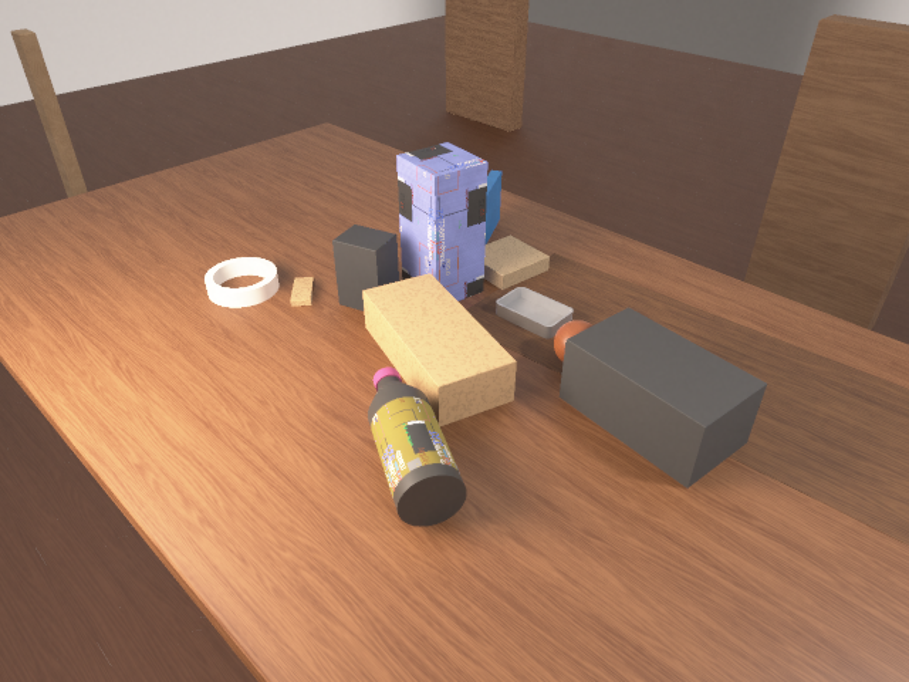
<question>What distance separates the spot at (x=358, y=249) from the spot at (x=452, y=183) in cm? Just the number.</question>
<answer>14.5</answer>
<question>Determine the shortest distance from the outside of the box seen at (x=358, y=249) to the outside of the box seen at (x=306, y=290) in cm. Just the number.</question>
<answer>3.8</answer>
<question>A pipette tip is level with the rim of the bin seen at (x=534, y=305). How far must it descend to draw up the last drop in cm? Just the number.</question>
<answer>1.6</answer>
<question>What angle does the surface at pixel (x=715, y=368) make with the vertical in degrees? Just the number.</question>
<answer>90</answer>
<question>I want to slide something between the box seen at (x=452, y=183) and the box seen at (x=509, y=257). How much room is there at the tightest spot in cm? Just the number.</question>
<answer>2.0</answer>
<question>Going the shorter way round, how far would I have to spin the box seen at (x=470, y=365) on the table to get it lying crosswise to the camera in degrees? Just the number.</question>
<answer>62</answer>
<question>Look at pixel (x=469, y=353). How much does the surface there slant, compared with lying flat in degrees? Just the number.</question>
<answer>0</answer>
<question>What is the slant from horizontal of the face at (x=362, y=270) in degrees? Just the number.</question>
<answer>90</answer>
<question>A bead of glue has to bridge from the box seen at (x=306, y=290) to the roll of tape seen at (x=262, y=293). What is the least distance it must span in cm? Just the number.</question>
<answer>2.3</answer>
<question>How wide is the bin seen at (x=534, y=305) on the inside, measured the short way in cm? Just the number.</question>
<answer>5.2</answer>
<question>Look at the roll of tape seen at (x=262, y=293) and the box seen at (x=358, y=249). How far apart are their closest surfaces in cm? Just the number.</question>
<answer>9.8</answer>
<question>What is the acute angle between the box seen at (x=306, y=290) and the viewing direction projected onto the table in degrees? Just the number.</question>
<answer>5</answer>
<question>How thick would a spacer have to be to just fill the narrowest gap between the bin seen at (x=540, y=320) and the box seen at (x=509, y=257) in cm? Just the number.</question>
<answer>2.9</answer>
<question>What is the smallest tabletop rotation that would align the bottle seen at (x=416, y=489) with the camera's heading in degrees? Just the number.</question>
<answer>18</answer>
